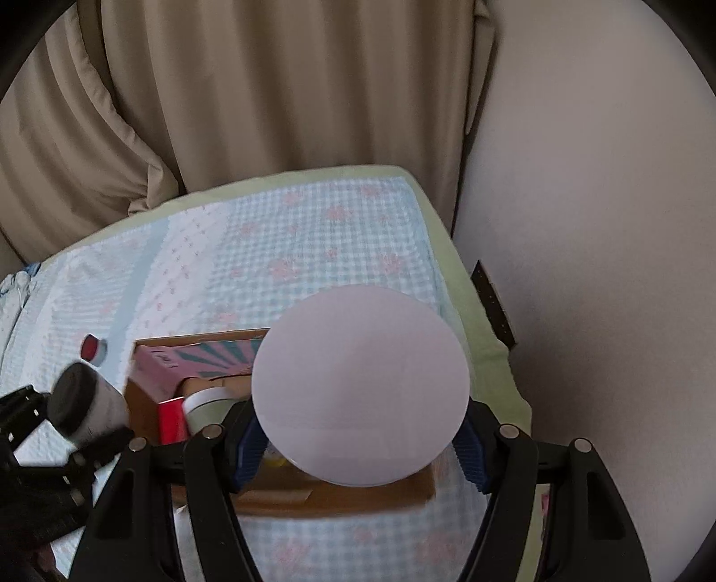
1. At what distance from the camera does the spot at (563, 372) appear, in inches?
14.7in from the camera.
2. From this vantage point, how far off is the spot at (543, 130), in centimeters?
31.0cm from the camera.
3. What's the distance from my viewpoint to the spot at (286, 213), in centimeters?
The spot at (286, 213) sits about 50.1cm away.
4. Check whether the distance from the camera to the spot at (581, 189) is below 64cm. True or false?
True
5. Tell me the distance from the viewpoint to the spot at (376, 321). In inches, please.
About 3.4in.
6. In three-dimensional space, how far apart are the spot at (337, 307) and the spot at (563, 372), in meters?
Approximately 0.486m.
